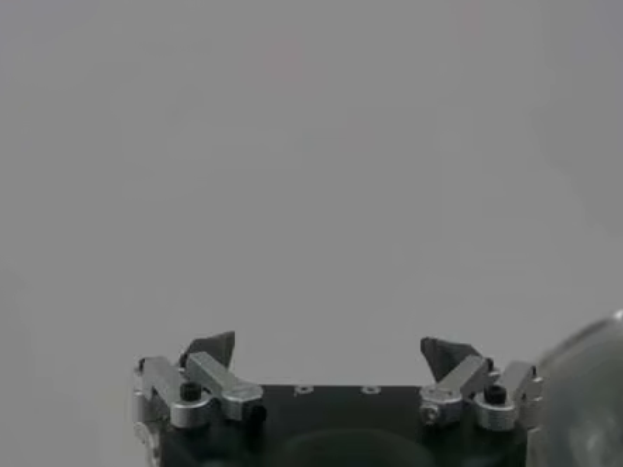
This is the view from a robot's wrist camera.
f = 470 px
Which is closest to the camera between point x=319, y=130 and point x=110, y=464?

point x=110, y=464

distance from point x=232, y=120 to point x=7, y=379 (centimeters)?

36.5 cm

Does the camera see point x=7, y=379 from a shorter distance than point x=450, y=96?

yes

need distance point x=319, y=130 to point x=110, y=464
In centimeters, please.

43.1 cm

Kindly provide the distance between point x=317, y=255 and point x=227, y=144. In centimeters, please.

16.4 cm

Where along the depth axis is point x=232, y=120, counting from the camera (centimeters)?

54.2 cm

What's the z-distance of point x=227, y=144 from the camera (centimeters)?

53.3 cm

